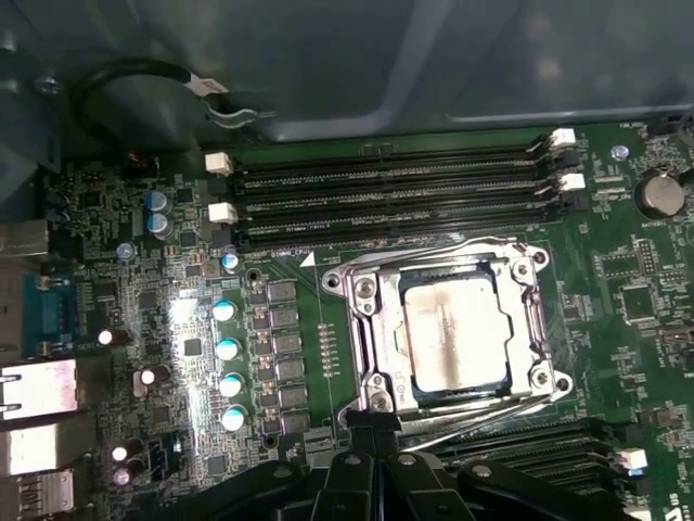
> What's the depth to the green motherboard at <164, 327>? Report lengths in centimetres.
17.3 cm.
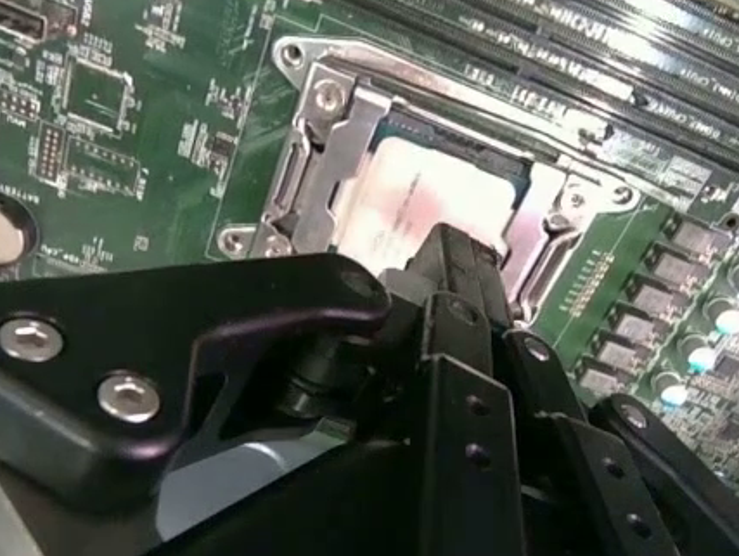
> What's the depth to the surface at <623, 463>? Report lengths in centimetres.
9.3 cm.
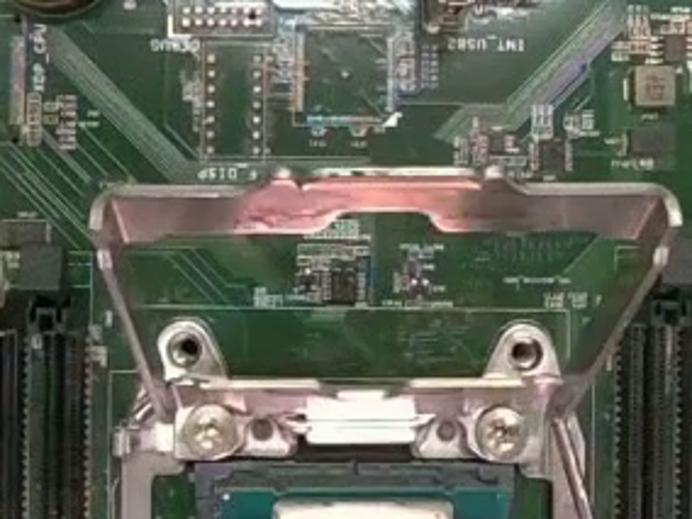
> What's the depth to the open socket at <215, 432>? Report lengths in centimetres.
15.4 cm.
